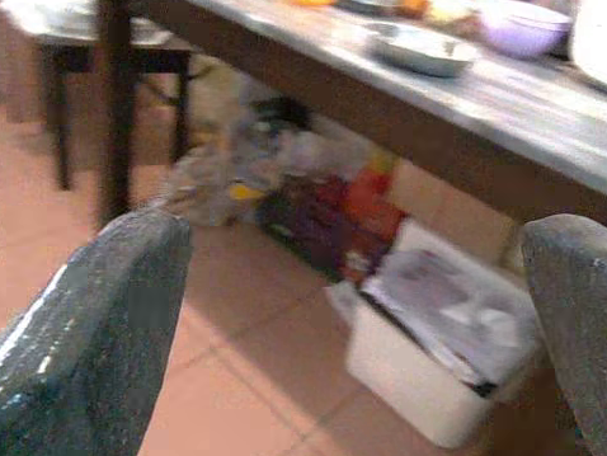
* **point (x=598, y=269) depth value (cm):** 7.2
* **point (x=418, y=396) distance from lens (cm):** 96.0
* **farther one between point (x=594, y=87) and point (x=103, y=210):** point (x=103, y=210)
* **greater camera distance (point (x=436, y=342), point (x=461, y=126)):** point (x=436, y=342)
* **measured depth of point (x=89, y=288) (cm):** 6.9
